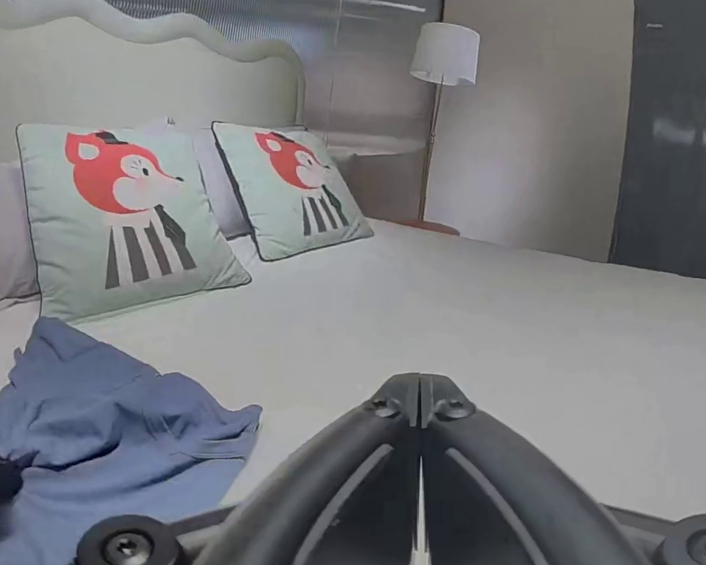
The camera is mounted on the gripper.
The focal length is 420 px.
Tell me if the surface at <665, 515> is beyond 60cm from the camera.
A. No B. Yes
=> A
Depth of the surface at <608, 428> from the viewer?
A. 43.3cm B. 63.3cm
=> A
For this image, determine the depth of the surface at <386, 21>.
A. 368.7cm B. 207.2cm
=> B
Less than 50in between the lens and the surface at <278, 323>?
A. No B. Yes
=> B
